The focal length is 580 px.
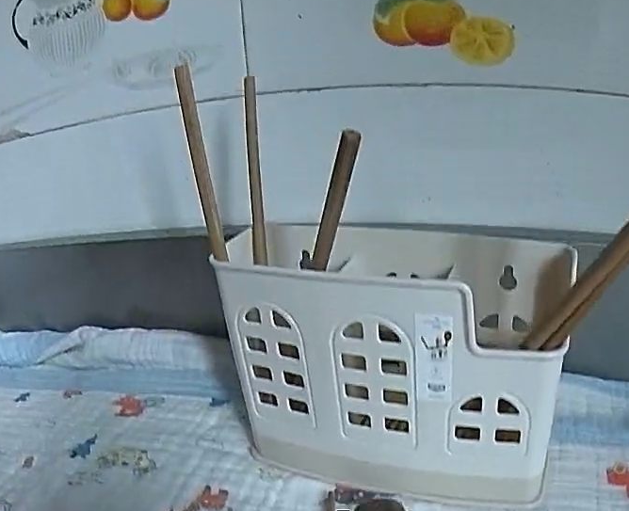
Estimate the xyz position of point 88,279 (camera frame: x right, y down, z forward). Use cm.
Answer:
(-21.1, 1.4, 51.6)

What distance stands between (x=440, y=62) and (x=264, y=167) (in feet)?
0.521

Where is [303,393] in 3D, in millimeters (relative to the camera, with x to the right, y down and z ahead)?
(-7, 79, 326)

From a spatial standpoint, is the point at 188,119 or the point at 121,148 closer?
the point at 188,119

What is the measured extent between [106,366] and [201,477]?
18.4 cm

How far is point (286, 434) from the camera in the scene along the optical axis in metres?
0.345

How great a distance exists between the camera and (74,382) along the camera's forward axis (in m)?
0.487

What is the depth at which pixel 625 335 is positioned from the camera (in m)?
0.393

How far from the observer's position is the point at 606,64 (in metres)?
0.360

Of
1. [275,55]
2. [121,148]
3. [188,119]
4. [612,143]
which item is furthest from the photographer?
[121,148]

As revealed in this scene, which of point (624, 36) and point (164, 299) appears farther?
point (164, 299)

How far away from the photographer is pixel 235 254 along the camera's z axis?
1.139 ft

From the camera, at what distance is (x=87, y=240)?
511mm

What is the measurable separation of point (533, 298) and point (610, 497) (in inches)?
5.14

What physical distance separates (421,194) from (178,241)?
0.199 meters

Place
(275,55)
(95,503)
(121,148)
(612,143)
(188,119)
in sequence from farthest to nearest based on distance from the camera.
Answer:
1. (121,148)
2. (275,55)
3. (612,143)
4. (95,503)
5. (188,119)

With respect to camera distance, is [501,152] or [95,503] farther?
[501,152]

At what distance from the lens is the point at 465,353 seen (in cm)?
27.2

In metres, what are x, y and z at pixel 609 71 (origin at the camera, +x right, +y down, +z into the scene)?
(0.202, -0.142, 0.361)

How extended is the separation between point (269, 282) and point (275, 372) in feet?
0.193

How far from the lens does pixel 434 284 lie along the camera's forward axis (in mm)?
263

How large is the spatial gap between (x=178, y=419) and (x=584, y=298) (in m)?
0.308

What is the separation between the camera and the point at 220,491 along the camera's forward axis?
0.339m
